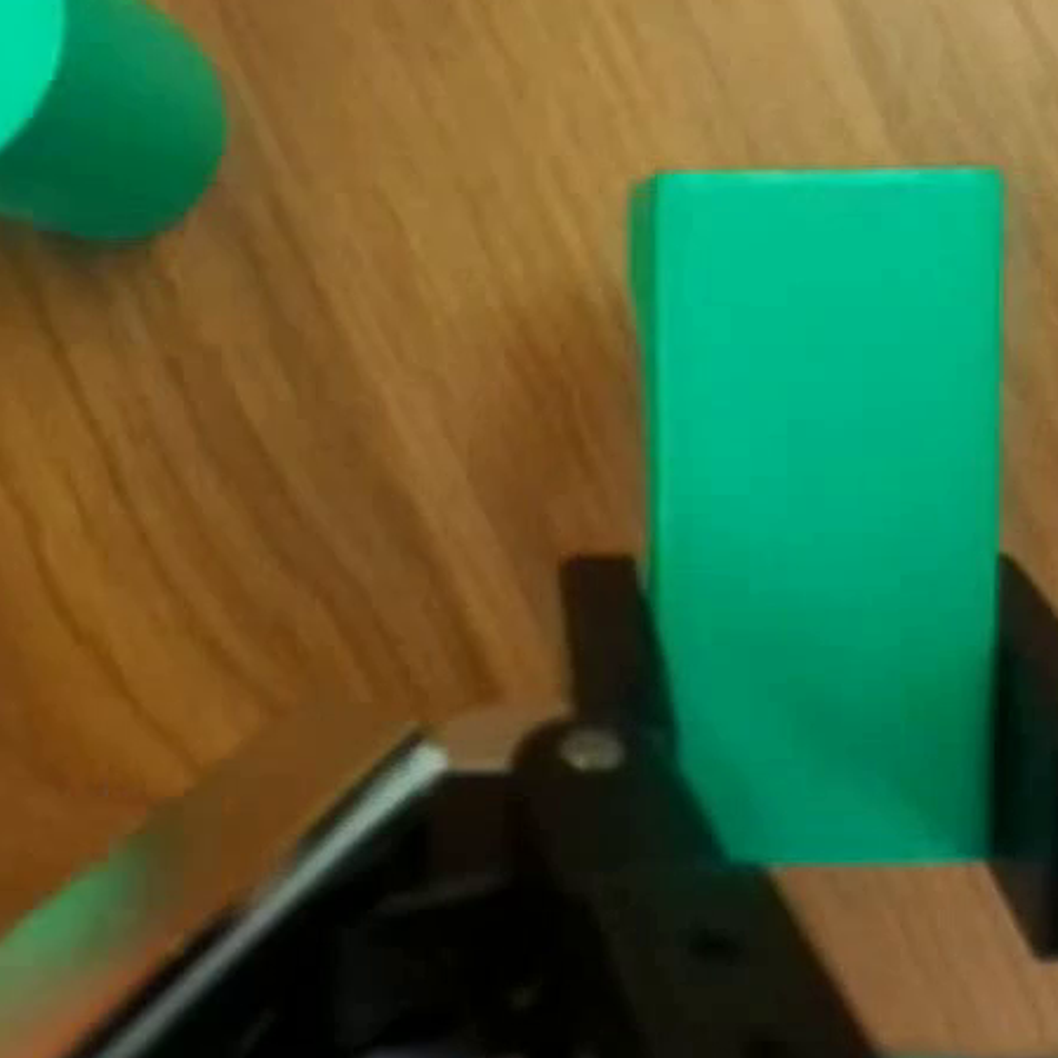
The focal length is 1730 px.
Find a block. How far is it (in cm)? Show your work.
Position in the image: (828, 451)
Edges: (817, 170), (817, 865)
Span in pixels = 865 - 170 = 695 px
Physical span ≈ 6.2 cm
Depth = focal length * physical span / span in pixels = 1730 * 6.2 / 695 = 15.4 cm
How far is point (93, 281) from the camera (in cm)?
22.8
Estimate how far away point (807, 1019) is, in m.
0.090
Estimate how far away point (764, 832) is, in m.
0.155
